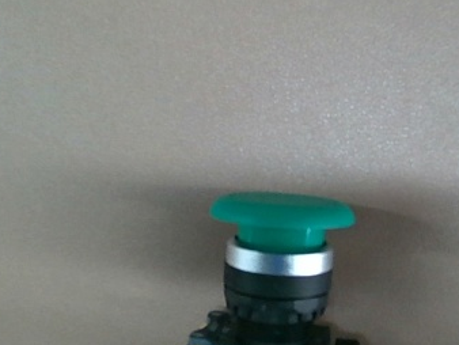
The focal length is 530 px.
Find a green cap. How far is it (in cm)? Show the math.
Position in the image: (280, 223)
Edges: (217, 219), (346, 227)
Size in the image = sqrt((346 - 217)^2 + (227 - 219)^2) = 129 px
True size ≈ 3.4 cm
Depth = focal length * true size / size in the image = 530 * 3.4 / 129 = 14.0 cm
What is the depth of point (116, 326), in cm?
17.0
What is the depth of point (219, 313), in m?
0.15
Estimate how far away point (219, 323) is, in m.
0.15
